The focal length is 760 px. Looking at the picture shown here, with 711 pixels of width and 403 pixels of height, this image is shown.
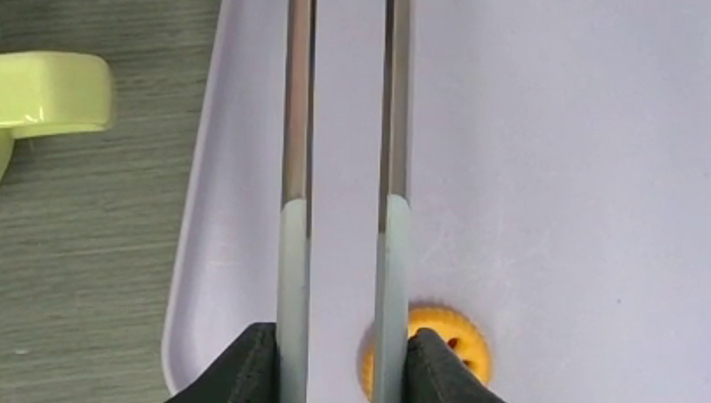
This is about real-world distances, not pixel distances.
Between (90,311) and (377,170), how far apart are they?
112 millimetres

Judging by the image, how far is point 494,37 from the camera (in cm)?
26.6

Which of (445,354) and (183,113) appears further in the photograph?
(183,113)

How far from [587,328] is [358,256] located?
90 millimetres

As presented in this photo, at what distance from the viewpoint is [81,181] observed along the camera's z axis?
25.8 centimetres

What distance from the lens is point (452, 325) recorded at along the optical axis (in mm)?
262

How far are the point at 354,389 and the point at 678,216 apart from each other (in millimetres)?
134

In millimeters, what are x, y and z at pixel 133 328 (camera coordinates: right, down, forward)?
(-78, 45, 264)

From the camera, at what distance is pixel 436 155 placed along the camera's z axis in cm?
26.7

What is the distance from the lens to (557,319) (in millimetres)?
276

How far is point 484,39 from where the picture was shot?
0.871 ft

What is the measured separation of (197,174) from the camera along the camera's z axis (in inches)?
9.87

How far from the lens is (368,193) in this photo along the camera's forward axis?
0.870ft

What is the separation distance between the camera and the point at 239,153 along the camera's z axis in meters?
0.26

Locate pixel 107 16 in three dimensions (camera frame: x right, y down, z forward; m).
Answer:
(-0.082, -0.061, 0.255)

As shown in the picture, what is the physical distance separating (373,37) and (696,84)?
117mm

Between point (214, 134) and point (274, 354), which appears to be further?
point (214, 134)

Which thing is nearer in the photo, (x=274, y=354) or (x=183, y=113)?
(x=274, y=354)

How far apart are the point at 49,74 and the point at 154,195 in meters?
0.10

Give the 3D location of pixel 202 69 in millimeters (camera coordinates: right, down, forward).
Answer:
(-52, -44, 259)

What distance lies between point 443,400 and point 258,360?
1.29 inches
